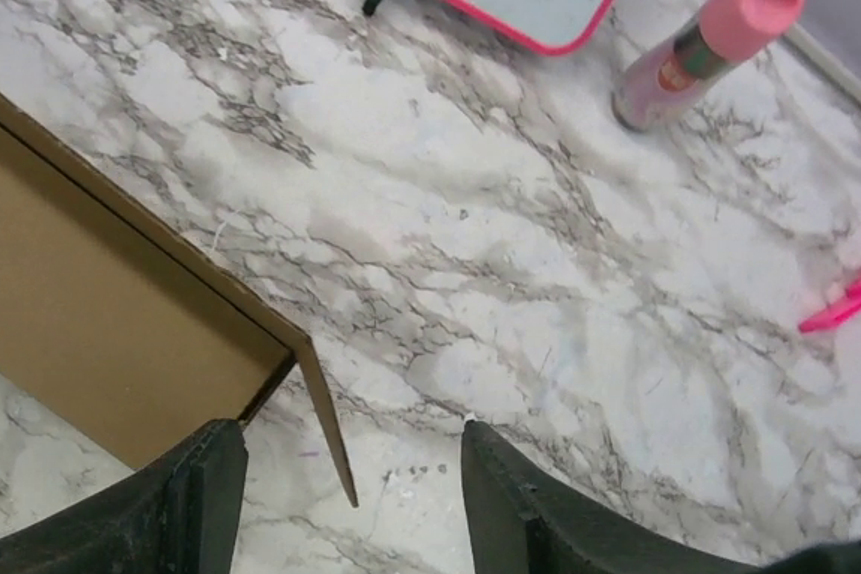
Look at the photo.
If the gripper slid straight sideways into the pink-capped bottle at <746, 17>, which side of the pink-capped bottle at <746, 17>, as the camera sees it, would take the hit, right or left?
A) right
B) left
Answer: B
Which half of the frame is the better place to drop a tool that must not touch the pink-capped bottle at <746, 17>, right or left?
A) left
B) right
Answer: A
